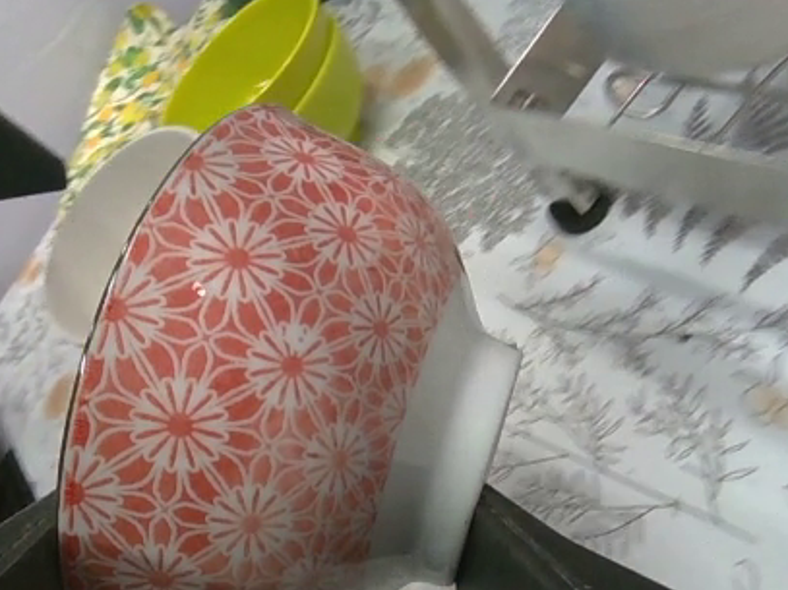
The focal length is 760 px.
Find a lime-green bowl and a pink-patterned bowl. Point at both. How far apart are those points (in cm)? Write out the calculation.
Lime-green bowl: pixel (268, 51), depth ≈ 44.5 cm
Pink-patterned bowl: pixel (293, 389), depth ≈ 10.9 cm
Gap across the image ≈ 20.3 cm
Depth gap = 44.5 - 10.9 = 33.6 cm
Total distance = √(gap across the image² + depth gap²) = √(20.3² + 33.6²) = 39.3 cm
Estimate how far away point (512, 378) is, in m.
0.132
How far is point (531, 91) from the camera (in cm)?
25.1
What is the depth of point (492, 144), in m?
0.356
